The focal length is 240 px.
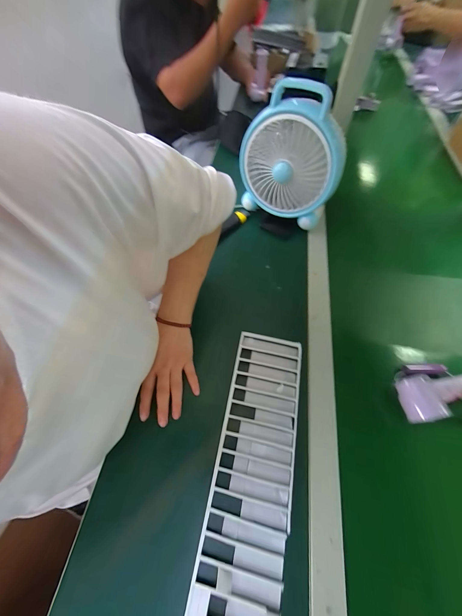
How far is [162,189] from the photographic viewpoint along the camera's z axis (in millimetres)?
256

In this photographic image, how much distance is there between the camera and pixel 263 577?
0.287 meters

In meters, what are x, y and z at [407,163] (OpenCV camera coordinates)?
(0.894, -0.735, 1.218)

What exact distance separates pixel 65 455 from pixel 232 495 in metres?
0.215

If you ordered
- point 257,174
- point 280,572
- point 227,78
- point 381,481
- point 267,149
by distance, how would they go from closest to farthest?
1. point 280,572
2. point 381,481
3. point 267,149
4. point 257,174
5. point 227,78

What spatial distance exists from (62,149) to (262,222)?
0.490 m

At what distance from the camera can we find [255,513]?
12.49 inches

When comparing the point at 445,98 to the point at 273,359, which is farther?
the point at 445,98

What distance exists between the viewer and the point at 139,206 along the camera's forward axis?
0.805ft

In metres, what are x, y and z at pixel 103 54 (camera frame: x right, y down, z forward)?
(-0.524, -1.038, 0.983)

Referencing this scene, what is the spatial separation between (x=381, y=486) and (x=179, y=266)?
0.464 meters

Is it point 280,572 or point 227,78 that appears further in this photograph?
point 227,78

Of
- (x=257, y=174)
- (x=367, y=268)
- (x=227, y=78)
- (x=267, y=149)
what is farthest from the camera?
(x=227, y=78)

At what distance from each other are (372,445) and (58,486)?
0.446 meters

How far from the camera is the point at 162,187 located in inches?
10.07

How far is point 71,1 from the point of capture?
0.938 metres

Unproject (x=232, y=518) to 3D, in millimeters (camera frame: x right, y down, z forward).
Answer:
(3, 277, 315)

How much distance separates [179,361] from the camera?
1.319ft

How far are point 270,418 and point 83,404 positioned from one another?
0.851 ft

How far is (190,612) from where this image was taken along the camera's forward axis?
271 millimetres

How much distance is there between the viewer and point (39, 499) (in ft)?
0.827

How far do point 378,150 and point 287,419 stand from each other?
1420mm

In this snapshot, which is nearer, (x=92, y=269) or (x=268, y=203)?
(x=92, y=269)
